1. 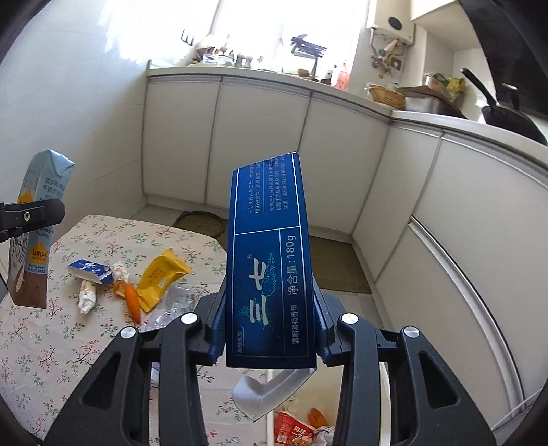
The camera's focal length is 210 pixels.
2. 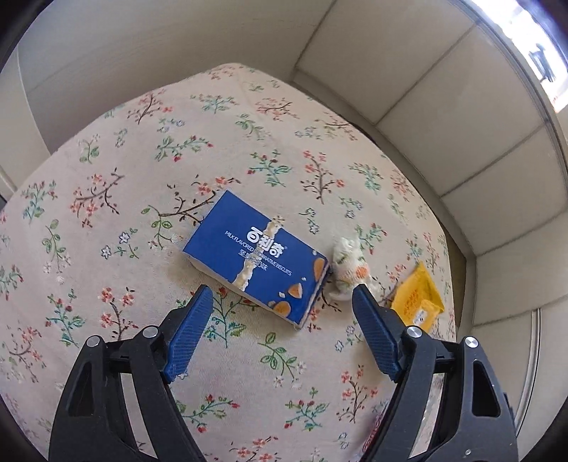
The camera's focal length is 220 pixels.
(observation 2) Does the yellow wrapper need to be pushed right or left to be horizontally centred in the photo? Left.
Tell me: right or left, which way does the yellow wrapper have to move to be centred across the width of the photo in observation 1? Right.
